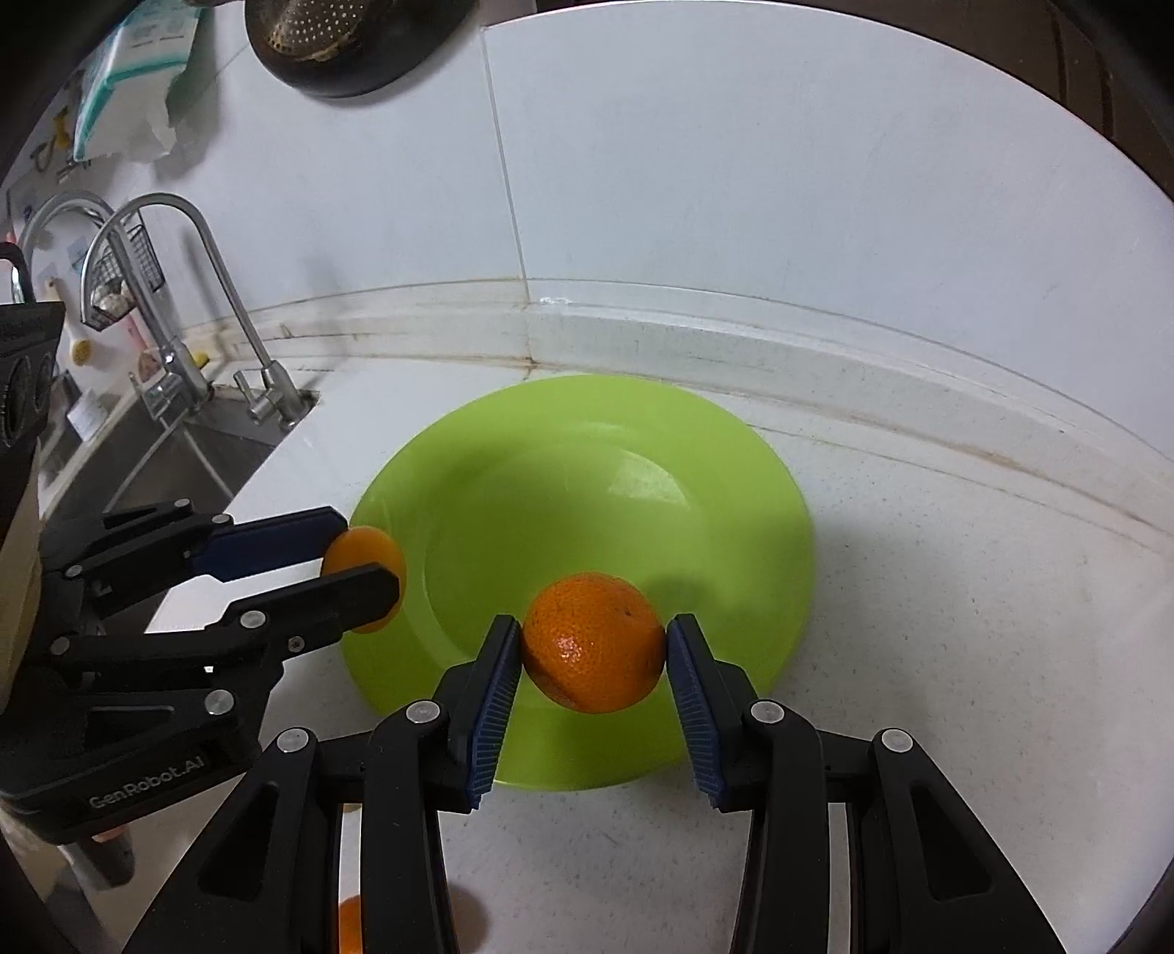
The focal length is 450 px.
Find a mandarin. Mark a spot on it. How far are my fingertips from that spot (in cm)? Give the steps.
Where the fingertips would meet: at (597, 630), depth ≈ 12.9 cm
Mandarin: at (594, 642), depth ≈ 10.7 cm
Ahead = object depth − fingertip depth = 10.7 − 12.9 = -2.2 cm
Right of the fingertips ≈ -0.1 cm
Down from the fingertips ≈ -0.3 cm
Straight-line distance = √(ahead² + right² + down²) = √((-2.2)² + (-0.1)² + (-0.3)²) = 2.2 cm
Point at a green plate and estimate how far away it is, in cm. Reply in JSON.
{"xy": [734, 470], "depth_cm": 21.2}
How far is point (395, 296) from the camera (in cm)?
32.4
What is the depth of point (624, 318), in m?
0.268
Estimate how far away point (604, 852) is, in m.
0.125
